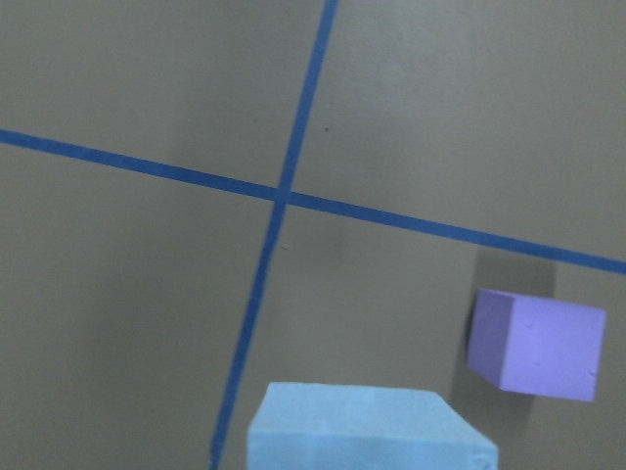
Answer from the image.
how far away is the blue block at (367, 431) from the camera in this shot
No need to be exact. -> 12 cm
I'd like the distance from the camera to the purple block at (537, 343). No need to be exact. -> 28 cm
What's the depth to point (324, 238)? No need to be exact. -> 34 cm
